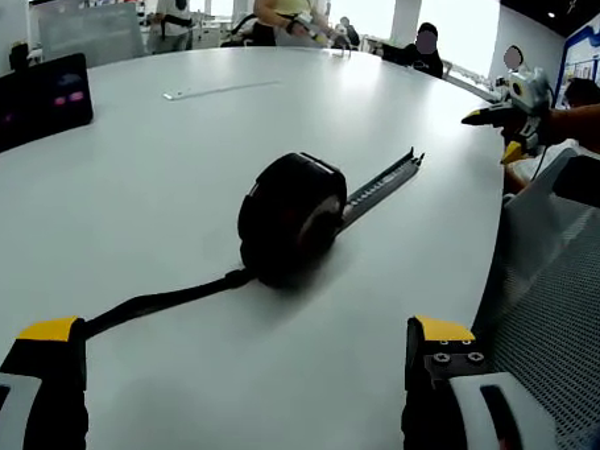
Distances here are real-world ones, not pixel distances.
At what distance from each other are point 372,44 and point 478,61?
80.55 inches

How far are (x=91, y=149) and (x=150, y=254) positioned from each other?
0.234m

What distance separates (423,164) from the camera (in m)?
0.432

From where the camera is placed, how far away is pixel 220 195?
28.2 cm

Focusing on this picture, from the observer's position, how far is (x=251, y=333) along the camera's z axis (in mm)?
181

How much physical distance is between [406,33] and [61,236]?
5890 mm

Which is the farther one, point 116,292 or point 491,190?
point 491,190

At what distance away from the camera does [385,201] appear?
0.327m

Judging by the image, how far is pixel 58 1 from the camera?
103.38 inches

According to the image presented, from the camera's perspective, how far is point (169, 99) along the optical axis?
48.1cm

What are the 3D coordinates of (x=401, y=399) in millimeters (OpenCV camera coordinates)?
(76, 124, 160)

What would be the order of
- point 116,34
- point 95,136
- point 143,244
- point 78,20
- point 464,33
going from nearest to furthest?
point 143,244 < point 95,136 < point 78,20 < point 116,34 < point 464,33

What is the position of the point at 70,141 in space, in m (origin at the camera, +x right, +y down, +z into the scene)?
(-0.353, -0.122, 0.310)

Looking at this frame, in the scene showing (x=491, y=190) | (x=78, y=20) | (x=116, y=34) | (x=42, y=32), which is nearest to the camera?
(x=491, y=190)

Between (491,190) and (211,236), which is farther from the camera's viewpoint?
(491,190)

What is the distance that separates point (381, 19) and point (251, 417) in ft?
20.174

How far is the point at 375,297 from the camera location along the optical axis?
0.732ft

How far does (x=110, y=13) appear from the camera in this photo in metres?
0.694

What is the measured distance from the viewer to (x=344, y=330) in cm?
19.7

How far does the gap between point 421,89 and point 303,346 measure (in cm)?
123.1

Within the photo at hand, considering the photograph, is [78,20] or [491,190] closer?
[491,190]

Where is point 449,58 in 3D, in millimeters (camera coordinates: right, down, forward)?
(2907, -2887, 3944)

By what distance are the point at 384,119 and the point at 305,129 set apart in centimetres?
23.5
